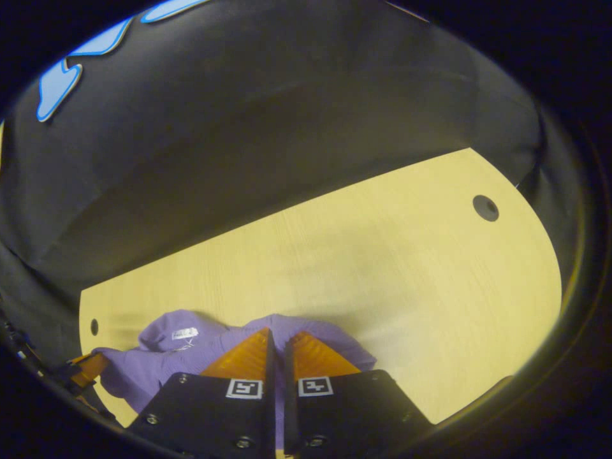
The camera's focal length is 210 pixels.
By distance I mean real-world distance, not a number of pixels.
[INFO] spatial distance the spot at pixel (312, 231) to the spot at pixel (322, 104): 0.203 meters
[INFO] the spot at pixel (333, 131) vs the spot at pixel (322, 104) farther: the spot at pixel (333, 131)
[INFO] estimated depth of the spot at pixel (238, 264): 0.297 meters
